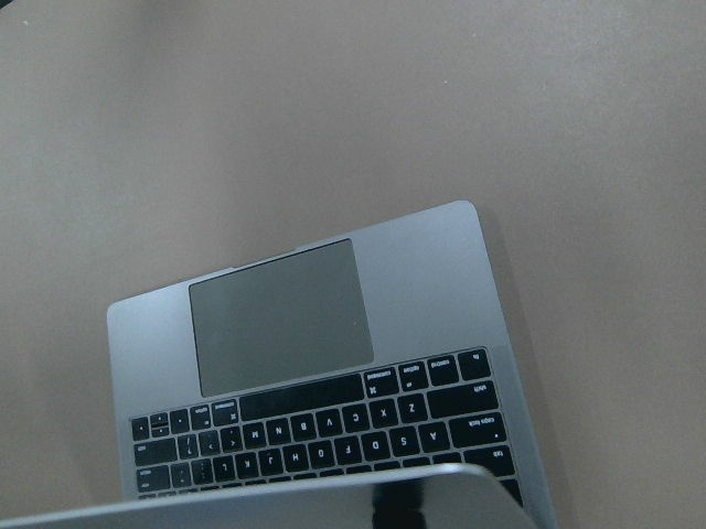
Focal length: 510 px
Of the pair the spot at [169, 62] and the spot at [329, 149], the one farther out is the spot at [169, 62].
Of the pair the spot at [75, 244] and the spot at [566, 315], the one farther out is the spot at [75, 244].
Of the pair the spot at [42, 162] and the spot at [302, 459], the one farther out is the spot at [42, 162].
The range from the camera to the spot at [181, 295] is 39.2 cm.
